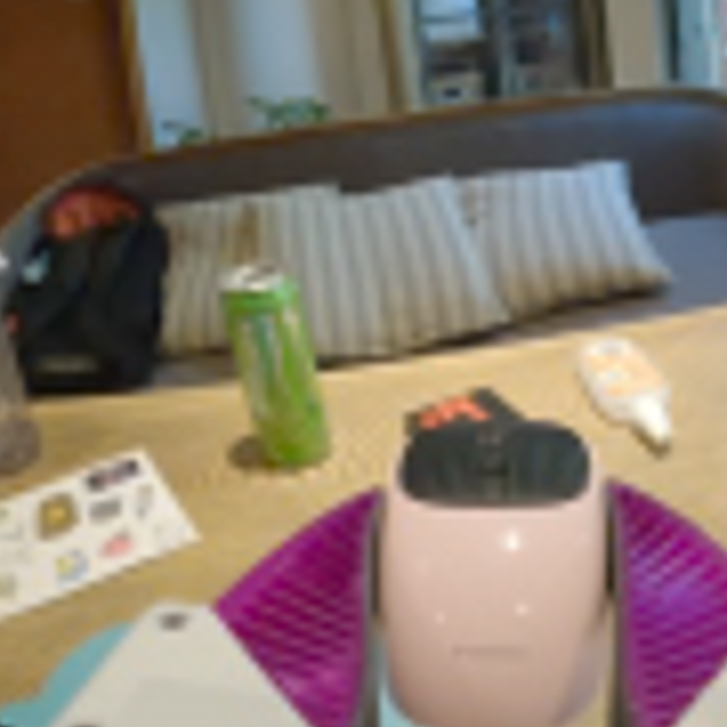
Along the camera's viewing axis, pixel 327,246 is 133 centimeters out.
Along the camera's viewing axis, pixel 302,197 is 143 centimeters out.
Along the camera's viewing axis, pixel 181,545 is 48 centimeters out.
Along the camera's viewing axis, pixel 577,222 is 126 centimeters out.
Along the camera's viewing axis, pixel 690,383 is 55 centimeters out.
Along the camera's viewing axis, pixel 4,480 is 58 centimeters out.
